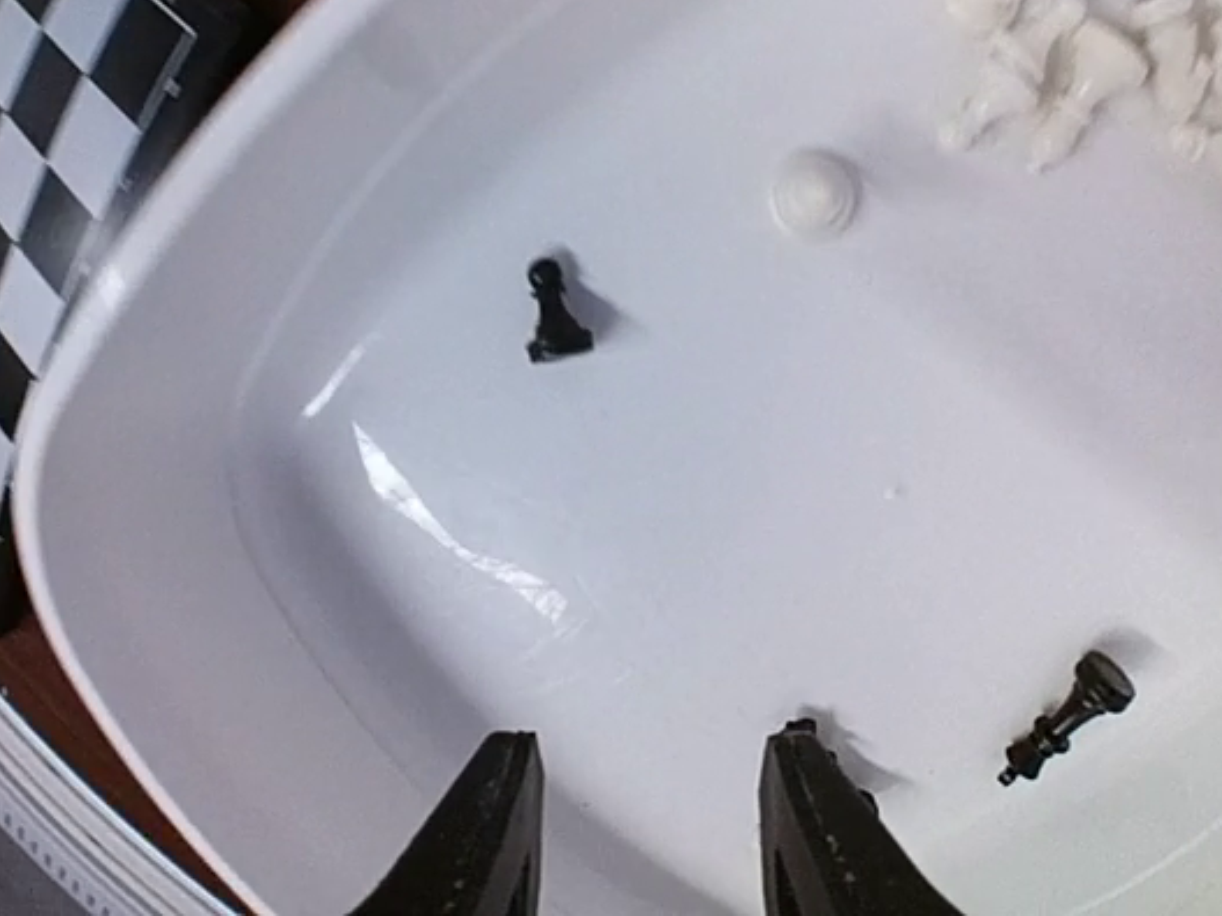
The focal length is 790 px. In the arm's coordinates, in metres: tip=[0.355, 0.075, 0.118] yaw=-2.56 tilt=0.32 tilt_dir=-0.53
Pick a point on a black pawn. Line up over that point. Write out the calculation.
Black pawn: at (562, 337)
Going straight down, the gripper lands at: (708, 523)
Gap right in the picture ≈ -0.032 m
Gap up in the picture ≈ 0.047 m
Picture right, in the arm's axes = (cos(yaw), sin(yaw)) = (cos(-2.56), sin(-2.56)) = (-0.836, -0.549)
Picture up, in the arm's axes = (-sin(yaw), cos(yaw)) = (0.549, -0.836)
Move = gap right × picture right + gap up × picture up = -0.032 × (-0.836, -0.549) + 0.047 × (0.549, -0.836) = (0.053, -0.022) m
Goal = tip + move = (0.355, 0.075) + (0.053, -0.022) = (0.408, 0.053) m
Distance to move = √(0.053² + (-0.022)²) = 0.057 m
Already lined up (within 0.02 m)? 0.057 ≥ 0.02, so no
